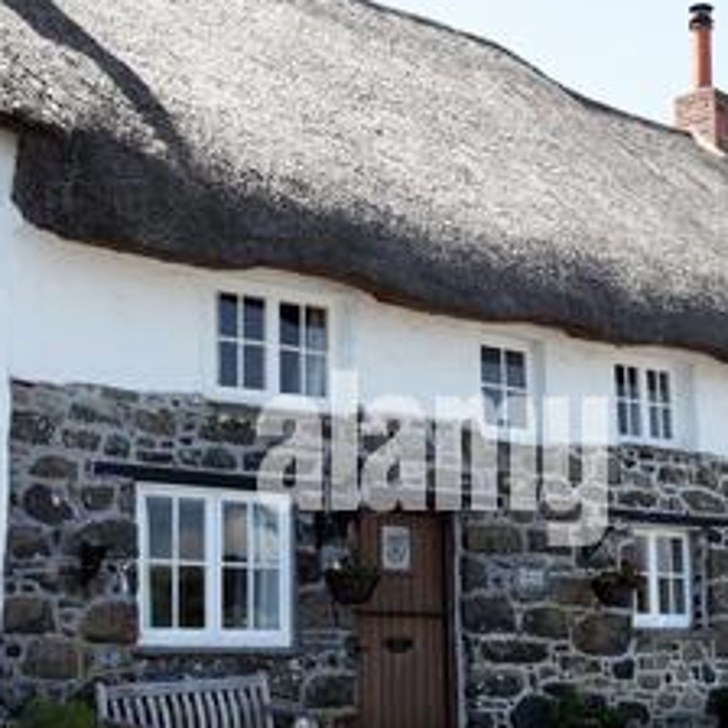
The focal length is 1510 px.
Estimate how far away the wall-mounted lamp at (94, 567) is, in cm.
997.7
